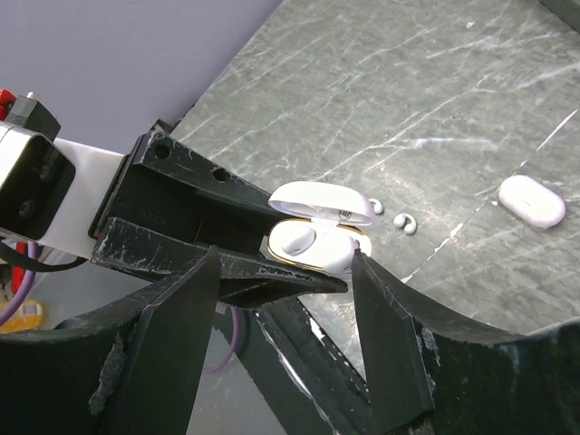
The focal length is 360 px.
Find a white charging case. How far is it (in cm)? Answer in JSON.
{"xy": [324, 207], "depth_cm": 17.0}
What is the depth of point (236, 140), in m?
0.611
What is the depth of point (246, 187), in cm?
19.5
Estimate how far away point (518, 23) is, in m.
0.455
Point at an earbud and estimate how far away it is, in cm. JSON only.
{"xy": [403, 221], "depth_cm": 44.1}
